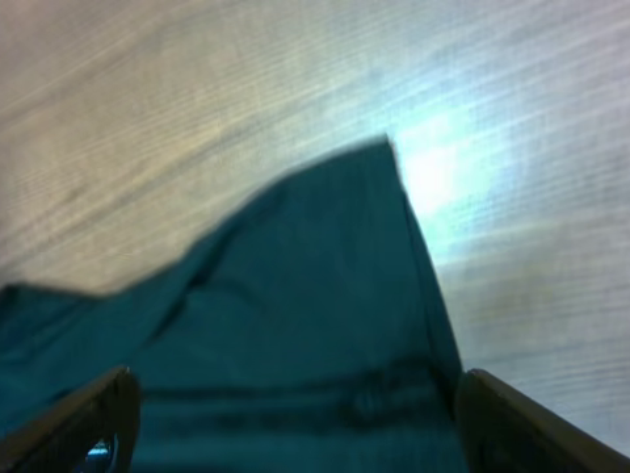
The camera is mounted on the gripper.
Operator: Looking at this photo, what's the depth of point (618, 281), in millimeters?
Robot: 241
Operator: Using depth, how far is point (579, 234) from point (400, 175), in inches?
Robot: 4.2
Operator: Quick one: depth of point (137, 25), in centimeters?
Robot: 33.5
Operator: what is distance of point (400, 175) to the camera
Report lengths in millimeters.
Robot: 276
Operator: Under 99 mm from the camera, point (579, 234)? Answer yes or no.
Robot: no
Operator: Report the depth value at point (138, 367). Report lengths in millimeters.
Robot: 341
